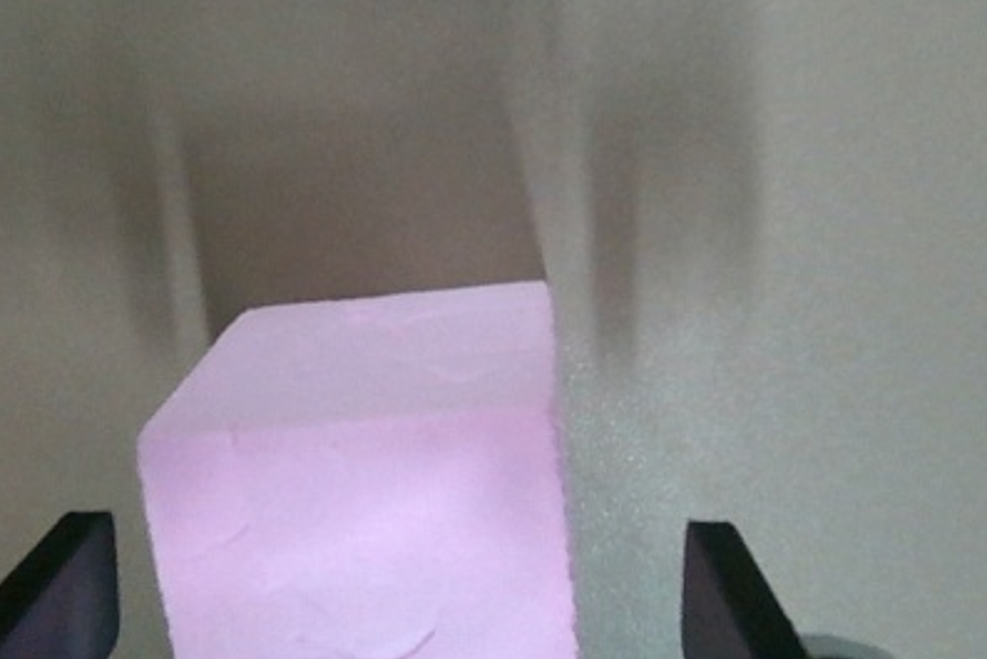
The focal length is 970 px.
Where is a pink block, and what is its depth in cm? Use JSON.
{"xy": [351, 466], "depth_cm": 12.8}
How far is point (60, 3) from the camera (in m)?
0.188
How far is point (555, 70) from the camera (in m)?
0.186
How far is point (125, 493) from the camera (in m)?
0.210
